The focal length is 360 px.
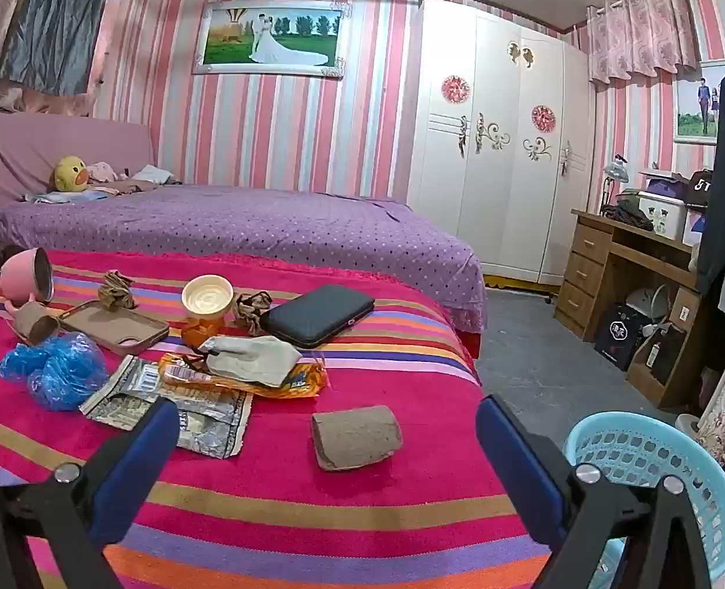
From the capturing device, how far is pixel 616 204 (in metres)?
1.97

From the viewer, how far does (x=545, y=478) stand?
6.7 centimetres

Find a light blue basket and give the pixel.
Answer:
(718, 514)

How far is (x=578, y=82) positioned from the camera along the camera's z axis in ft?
7.24

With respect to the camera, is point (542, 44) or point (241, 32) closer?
point (542, 44)

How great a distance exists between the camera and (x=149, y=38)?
2200 mm

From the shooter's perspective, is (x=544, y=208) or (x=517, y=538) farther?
(x=544, y=208)

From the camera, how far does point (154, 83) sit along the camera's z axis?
8.058 feet

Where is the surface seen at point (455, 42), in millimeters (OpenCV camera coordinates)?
(725, -1814, 2087)

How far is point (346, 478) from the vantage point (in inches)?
8.55

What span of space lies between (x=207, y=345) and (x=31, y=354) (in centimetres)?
16.4

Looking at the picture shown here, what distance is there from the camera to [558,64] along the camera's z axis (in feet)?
7.06

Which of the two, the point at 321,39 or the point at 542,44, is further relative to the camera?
the point at 321,39

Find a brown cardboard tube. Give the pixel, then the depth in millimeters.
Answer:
(356,436), 224 millimeters

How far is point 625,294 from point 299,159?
2.66 metres

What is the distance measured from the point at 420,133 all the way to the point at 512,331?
4.704 feet

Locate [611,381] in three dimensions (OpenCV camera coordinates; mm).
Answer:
(1236, 421, 1426)

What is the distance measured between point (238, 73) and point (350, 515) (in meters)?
3.28

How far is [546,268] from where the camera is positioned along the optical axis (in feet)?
8.73
